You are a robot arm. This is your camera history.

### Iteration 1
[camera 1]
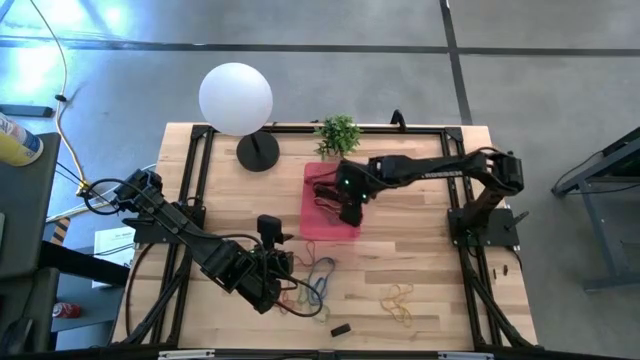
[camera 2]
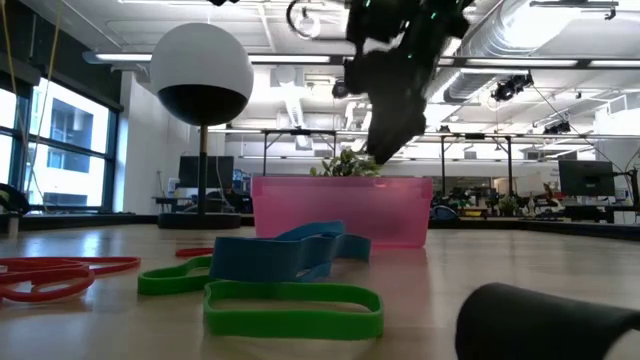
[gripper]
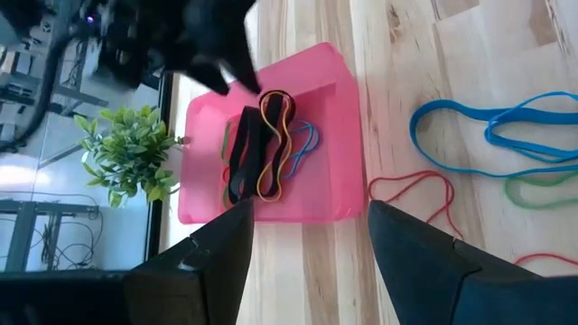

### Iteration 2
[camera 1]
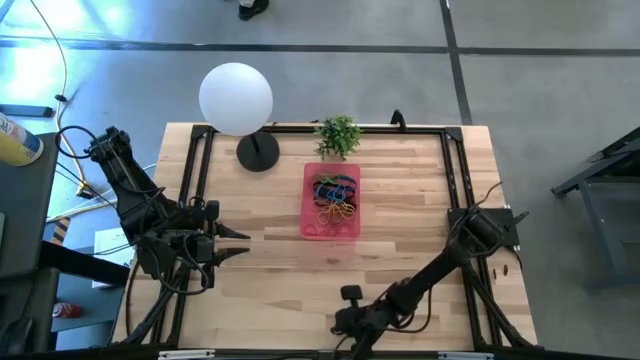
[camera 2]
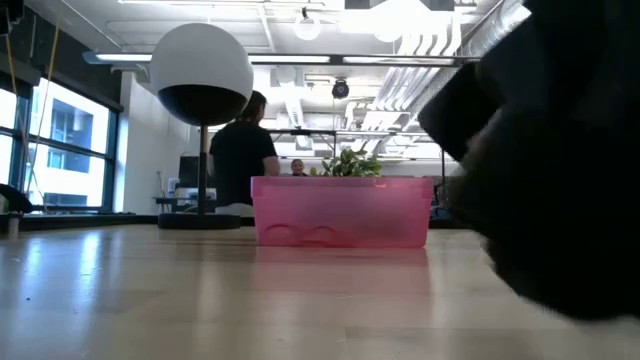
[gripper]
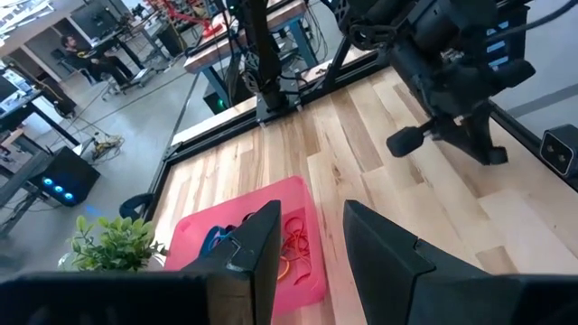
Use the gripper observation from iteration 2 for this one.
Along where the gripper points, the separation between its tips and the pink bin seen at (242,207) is 0.362 metres.
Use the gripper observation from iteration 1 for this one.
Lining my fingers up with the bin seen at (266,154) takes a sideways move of 0.045 metres left.
